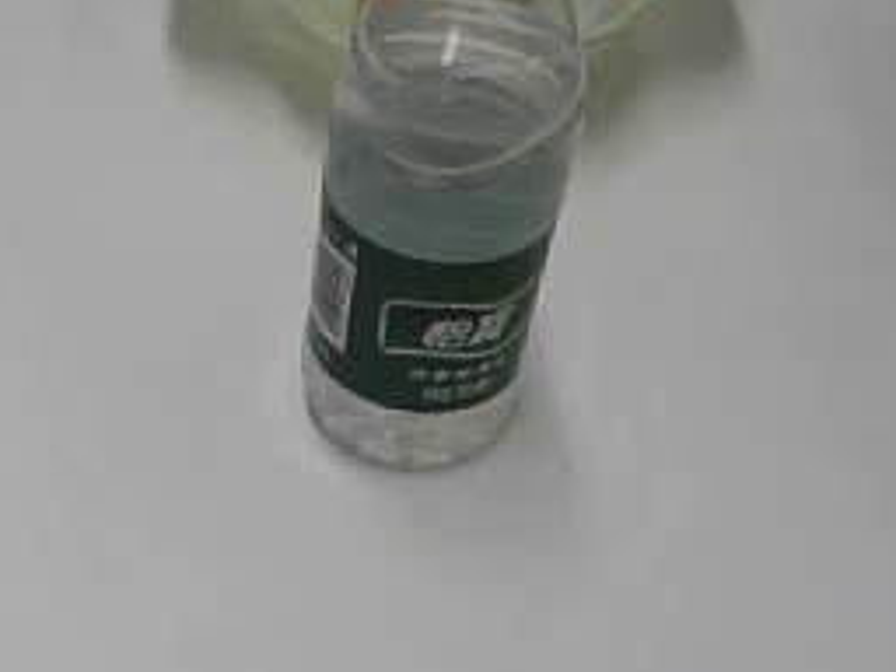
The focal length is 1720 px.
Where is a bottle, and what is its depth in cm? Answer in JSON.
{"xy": [453, 124], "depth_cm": 37.2}
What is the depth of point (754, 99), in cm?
56.7
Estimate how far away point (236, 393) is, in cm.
47.1
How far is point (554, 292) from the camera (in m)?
0.501
